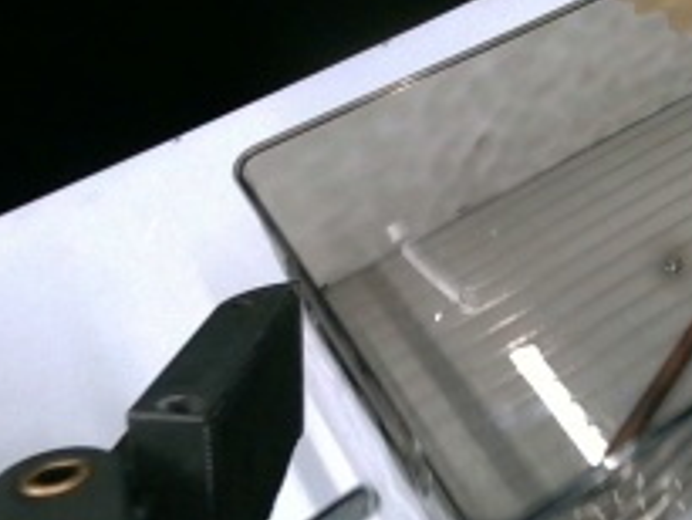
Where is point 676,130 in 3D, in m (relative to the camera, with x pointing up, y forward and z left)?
(0.059, 0.319, -0.150)

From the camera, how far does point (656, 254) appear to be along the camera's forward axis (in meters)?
0.28

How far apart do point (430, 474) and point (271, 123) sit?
10.25 inches

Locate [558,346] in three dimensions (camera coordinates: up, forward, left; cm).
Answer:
(-3.1, 26.0, -7.8)

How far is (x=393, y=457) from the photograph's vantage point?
0.24 meters

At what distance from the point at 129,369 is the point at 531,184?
18.4 cm

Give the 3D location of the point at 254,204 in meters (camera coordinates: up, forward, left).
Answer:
(0.017, 0.231, 0.027)

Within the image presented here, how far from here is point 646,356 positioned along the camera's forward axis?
24.8 cm

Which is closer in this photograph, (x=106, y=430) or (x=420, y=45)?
(x=106, y=430)

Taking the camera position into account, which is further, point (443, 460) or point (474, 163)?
point (474, 163)

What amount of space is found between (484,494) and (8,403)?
0.19 metres

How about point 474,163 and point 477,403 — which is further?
point 474,163

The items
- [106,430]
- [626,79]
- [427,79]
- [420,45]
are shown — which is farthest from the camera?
[420,45]

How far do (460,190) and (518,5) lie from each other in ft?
0.55

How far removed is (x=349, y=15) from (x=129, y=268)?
0.47m

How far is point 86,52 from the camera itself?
60.1 cm

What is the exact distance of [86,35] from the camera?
596 millimetres

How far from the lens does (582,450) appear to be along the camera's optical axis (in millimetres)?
232

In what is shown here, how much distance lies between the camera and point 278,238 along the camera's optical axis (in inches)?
8.70

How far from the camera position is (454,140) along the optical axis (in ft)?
0.94

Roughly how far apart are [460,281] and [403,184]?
0.04 m

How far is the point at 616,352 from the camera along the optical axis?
252 millimetres

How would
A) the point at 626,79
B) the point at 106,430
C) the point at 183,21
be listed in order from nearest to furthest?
1. the point at 106,430
2. the point at 626,79
3. the point at 183,21
